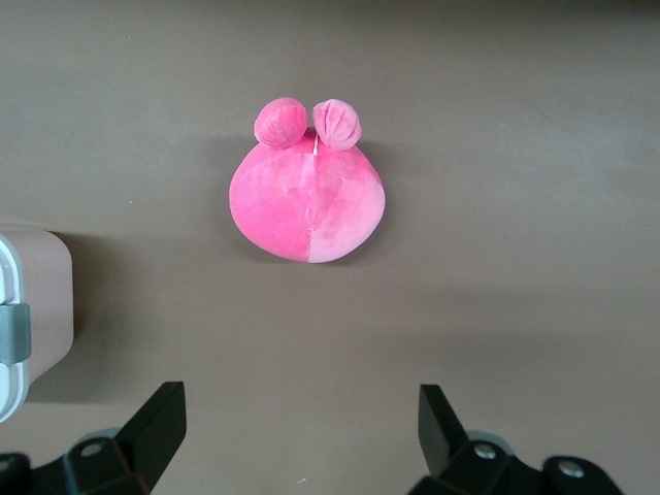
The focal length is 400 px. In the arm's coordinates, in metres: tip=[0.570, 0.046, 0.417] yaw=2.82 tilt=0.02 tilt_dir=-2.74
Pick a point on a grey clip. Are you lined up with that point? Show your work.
Grey clip: at (14, 315)
Going straight down, the gripper lands at: (318, 261)
Gap right in the picture ≈ -0.325 m
Gap up in the picture ≈ -0.034 m
Picture right, in the arm's axes = (cos(yaw), sin(yaw)) = (cos(2.82), sin(2.82)) = (-0.949, 0.316)
Picture up, in the arm's axes = (-sin(yaw), cos(yaw)) = (-0.316, -0.949)
Move = gap right · picture right + gap up · picture up = -0.325 · (-0.949, 0.316) + (-0.034) · (-0.316, -0.949) = (0.319, -0.070) m
New position = tip + move = (0.570, 0.046) + (0.319, -0.070) = (0.889, -0.024) m
Length of the move = √(0.319² + (-0.070)²) = 0.327 m
Lined up (within 0.02 m)? 0.327 ≥ 0.02, so no
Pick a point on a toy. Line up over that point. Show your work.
Toy: at (305, 191)
Going straight down, the gripper lands at: (318, 261)
Gap right in the picture ≈ -0.010 m
Gap up in the picture ≈ 0.094 m
Picture right, in the arm's axes = (cos(yaw), sin(yaw)) = (cos(2.82), sin(2.82)) = (-0.949, 0.316)
Picture up, in the arm's axes = (-sin(yaw), cos(yaw)) = (-0.316, -0.949)
Move = gap right · picture right + gap up · picture up = -0.010 · (-0.949, 0.316) + 0.094 · (-0.316, -0.949) = (-0.020, -0.092) m
New position = tip + move = (0.570, 0.046) + (-0.020, -0.092) = (0.550, -0.046) m
Length of the move = √((-0.020)² + (-0.092)²) = 0.094 m
Lined up already (within 0.02 m)? 0.094 ≥ 0.02, so no
